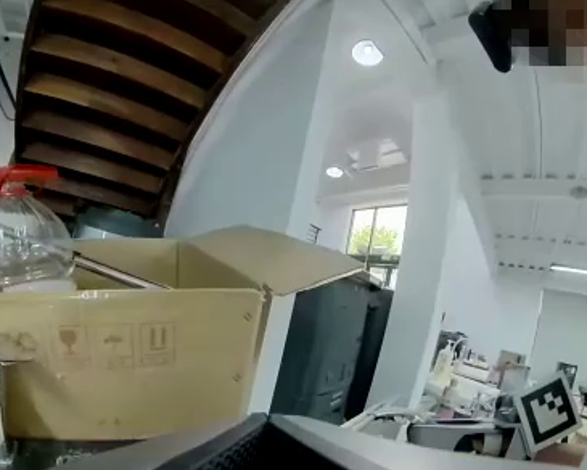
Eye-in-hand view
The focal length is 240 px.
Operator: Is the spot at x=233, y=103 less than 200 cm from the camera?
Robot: Yes
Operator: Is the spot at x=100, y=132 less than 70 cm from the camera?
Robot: No
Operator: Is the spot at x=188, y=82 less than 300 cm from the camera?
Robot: Yes
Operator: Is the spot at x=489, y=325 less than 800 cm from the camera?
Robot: Yes
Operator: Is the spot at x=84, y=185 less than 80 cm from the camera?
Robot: No
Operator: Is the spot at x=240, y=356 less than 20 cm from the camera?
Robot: No
